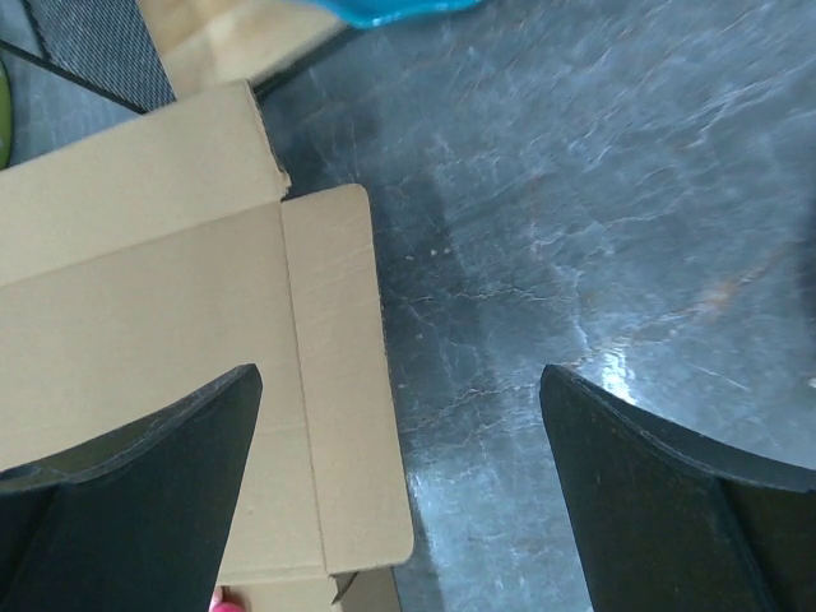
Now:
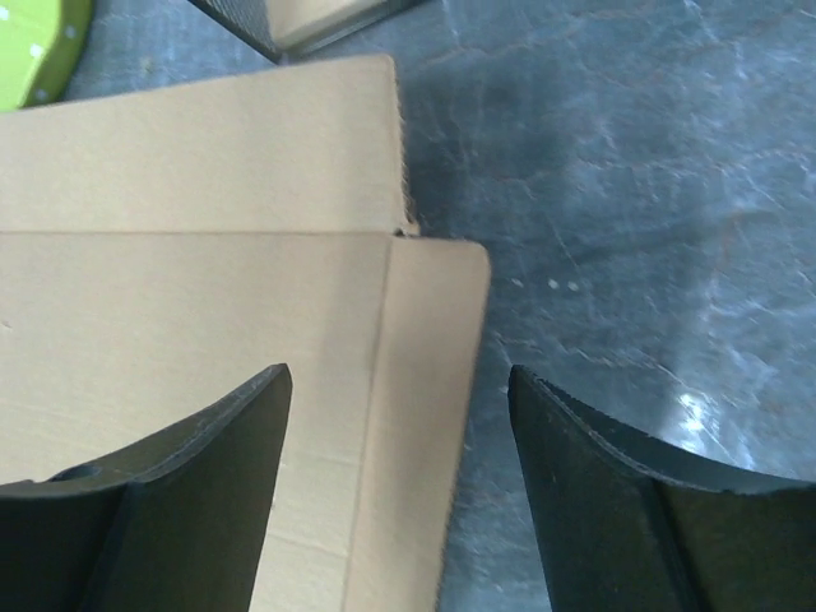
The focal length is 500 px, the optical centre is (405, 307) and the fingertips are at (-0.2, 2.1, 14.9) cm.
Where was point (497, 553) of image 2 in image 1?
[443, 456]
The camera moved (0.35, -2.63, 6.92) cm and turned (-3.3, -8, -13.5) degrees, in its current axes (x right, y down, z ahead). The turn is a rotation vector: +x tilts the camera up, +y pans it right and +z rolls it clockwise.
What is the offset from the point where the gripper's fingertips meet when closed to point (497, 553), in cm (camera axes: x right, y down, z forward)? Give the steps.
Match in image 1: (443, 456)
Lens distortion: small
Without the rotation = (443, 456) rotated by (3.3, 8, 13.5) degrees = (480, 440)
Shift in y = 440 - 553 = -113 px
Pixels from centre = 440 - 307 = 133 px
Depth = (focal length * move down - pixels from centre * move ahead) / shift = (500 * (-2.63) - 133 * 6.92) / (-113) = (-1315 - 920.36) / (-113) = -2235.36 / (-113) = 19.8 cm
Right of the camera ≈ 3.7 cm
Down from the camera ≈ 9.9 cm
Offset = (right, down, depth) - fingertips = (3.7, 9.9, 19.8) - (-0.2, 2.1, 14.9) = (3.9, 7.8, 4.9) cm
Is that point where the fingertips would close? no
